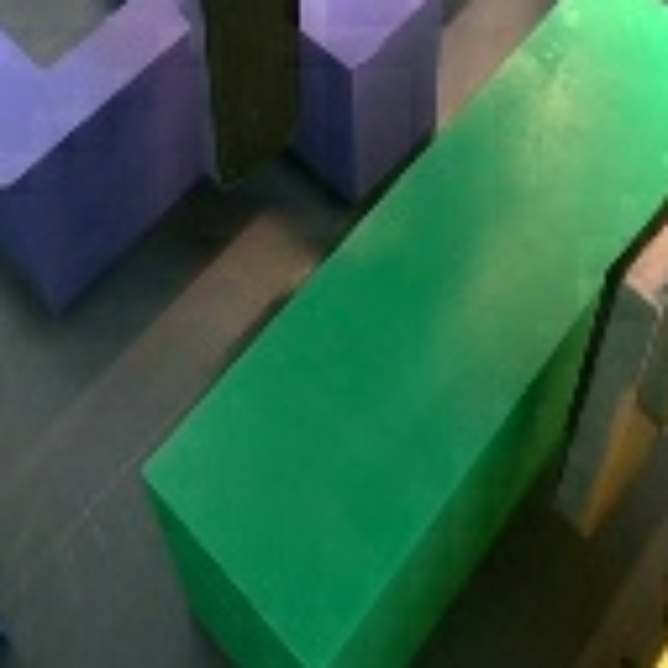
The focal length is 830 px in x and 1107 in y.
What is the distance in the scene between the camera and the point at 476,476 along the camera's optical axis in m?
0.124

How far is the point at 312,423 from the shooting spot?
125 millimetres

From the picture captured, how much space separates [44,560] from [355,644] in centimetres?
7.3

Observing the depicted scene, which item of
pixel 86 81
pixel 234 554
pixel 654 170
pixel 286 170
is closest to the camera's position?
pixel 234 554

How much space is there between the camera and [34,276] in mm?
181

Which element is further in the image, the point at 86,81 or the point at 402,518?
the point at 86,81

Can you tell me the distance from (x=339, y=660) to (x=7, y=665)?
0.236ft

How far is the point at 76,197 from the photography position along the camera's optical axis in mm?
176

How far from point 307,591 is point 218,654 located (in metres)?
0.042

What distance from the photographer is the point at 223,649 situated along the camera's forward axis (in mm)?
144

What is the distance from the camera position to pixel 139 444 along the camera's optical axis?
6.63 inches

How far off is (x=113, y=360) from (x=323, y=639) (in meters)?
0.088

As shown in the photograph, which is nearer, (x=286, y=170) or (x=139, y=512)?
(x=139, y=512)

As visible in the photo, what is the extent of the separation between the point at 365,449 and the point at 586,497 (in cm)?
3.3

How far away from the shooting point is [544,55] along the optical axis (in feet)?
0.537

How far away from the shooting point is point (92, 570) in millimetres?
155

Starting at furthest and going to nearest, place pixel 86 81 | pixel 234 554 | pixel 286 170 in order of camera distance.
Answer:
pixel 286 170
pixel 86 81
pixel 234 554

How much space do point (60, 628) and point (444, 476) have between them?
0.077 m

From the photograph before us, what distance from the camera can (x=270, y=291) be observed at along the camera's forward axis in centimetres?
18.6

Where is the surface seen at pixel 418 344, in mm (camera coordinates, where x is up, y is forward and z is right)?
(-1, 132, 13)

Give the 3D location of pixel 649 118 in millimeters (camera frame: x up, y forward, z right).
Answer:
(30, 154, 58)

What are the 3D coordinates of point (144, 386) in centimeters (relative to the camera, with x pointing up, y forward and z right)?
(-0.9, 17.6, -4.0)

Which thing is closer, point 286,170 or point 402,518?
point 402,518
